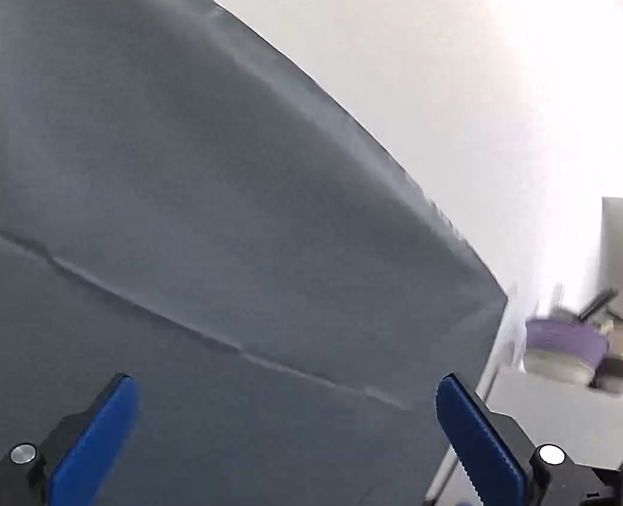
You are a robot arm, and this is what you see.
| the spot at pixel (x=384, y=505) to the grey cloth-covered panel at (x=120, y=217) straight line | 65.6 cm |
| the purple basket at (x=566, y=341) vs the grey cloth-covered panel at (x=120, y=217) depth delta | 36.6 cm |
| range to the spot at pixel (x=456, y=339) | 63.1 cm |
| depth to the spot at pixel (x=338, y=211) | 42.7 cm |
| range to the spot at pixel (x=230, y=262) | 35.1 cm |
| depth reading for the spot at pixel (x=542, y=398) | 65.7 cm |
